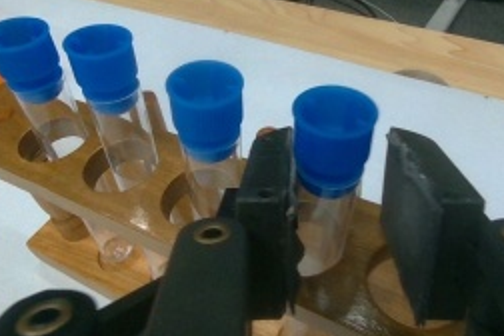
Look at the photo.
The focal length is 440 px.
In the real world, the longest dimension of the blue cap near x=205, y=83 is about 2 centimetres.
